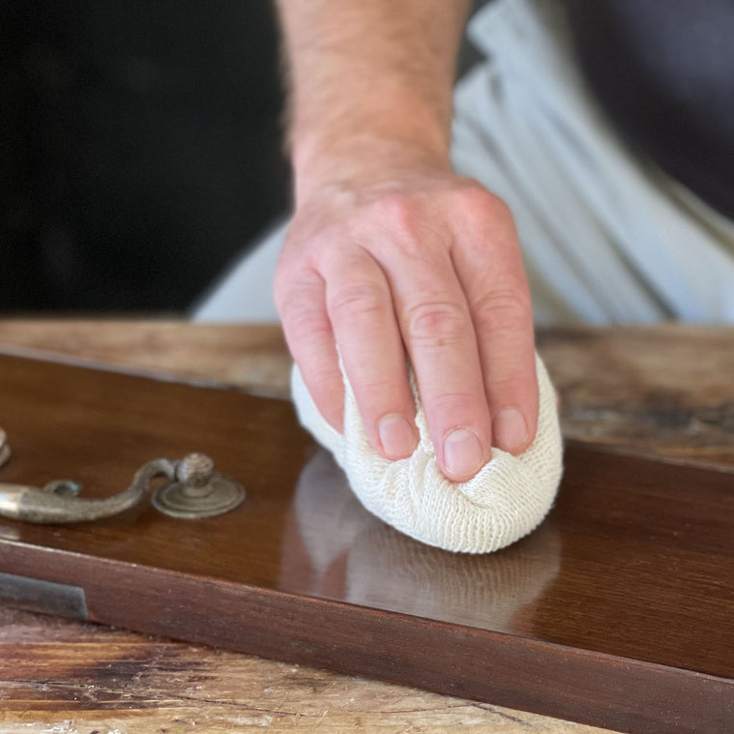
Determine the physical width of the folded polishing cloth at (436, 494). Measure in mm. 88 millimetres
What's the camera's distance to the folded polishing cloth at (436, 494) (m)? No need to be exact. 0.58 metres
